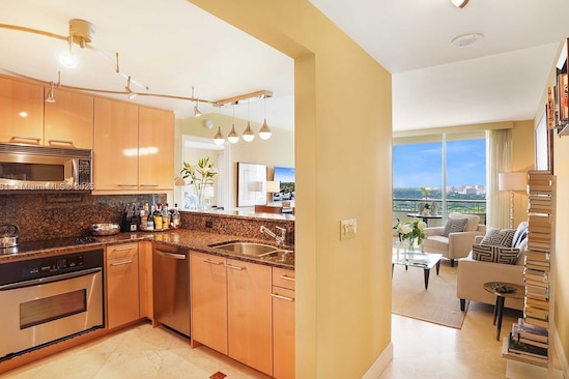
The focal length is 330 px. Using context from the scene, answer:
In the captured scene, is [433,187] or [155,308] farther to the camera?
[433,187]

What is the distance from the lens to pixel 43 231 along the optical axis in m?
3.20

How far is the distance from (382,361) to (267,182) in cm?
409

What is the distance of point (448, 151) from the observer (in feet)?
22.7

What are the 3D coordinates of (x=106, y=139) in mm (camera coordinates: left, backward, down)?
(1808, -3378, -512)

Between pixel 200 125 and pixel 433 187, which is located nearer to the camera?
pixel 200 125

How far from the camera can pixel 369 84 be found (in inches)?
90.2

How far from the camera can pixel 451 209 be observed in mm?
6949

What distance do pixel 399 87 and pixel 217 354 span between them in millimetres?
3356

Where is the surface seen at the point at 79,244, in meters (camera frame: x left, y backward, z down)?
(1.77, -2.89, 0.48)

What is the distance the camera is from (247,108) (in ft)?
15.9

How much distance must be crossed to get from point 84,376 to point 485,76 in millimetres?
4501

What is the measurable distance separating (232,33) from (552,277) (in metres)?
2.75

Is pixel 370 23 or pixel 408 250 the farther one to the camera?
pixel 408 250

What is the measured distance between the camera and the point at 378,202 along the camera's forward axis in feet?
8.03

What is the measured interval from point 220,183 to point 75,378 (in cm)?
373

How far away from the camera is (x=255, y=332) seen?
2.34 m

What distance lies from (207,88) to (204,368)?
2481mm

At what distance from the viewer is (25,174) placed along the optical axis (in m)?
2.83

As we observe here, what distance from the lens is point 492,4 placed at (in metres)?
1.66

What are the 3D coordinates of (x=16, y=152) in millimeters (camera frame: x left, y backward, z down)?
(2199, -2750, -303)

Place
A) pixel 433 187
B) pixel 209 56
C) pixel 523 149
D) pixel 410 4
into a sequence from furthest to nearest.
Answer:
pixel 433 187 → pixel 523 149 → pixel 209 56 → pixel 410 4

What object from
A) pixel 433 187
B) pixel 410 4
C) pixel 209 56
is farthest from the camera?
pixel 433 187
